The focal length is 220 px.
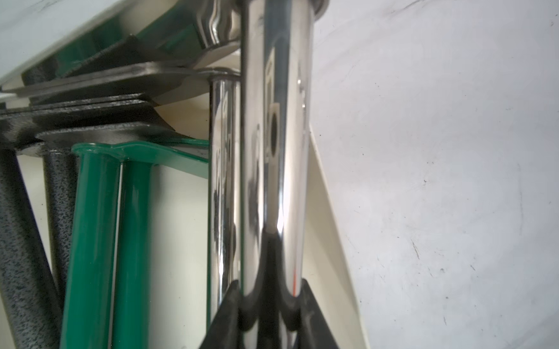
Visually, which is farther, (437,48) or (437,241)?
(437,48)

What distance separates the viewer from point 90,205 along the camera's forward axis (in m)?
0.130

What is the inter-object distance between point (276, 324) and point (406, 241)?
7.01 inches

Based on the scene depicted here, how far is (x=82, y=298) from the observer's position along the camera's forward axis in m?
0.121

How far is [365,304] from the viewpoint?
0.629ft

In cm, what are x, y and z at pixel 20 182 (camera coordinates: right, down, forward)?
(-17.4, 0.5, 13.6)

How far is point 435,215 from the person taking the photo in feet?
0.675

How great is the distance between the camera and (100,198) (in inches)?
5.24

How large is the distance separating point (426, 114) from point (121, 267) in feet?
0.941

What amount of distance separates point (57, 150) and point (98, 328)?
0.119 m

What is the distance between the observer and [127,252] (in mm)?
144

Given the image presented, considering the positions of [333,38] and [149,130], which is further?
[333,38]

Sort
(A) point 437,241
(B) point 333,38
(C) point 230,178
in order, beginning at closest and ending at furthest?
(C) point 230,178
(A) point 437,241
(B) point 333,38

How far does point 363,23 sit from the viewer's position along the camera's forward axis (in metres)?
0.228

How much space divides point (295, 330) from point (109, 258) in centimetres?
13.1

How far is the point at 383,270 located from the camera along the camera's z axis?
0.644ft

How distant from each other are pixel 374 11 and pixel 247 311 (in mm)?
283

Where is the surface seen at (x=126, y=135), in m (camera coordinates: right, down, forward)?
(-0.097, -0.023, 0.132)

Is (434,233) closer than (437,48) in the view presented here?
Yes

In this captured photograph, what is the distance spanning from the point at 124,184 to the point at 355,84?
8.63 inches

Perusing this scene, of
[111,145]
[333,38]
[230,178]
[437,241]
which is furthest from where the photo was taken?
[333,38]

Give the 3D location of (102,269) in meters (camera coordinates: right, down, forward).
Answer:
(-0.109, 0.055, 0.129)

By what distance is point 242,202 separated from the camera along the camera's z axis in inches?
2.69
